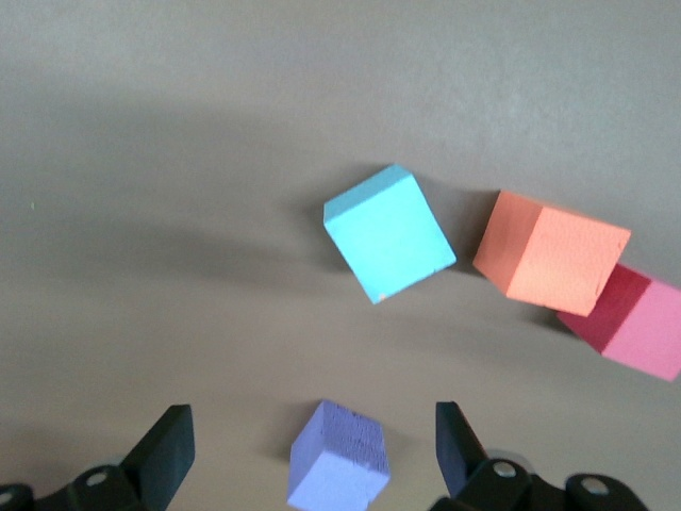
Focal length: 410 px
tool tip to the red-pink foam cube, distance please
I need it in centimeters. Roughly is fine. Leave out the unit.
23

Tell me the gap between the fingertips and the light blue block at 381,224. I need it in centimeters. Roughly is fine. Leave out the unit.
12

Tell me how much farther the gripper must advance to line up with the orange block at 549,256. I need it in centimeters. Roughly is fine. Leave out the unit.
9

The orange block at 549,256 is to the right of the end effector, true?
Yes.

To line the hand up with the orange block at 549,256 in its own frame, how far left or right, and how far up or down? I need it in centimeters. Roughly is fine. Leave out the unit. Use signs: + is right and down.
(14, -5)

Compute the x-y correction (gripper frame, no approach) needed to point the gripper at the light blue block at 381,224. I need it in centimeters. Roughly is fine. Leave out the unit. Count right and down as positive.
(3, -7)

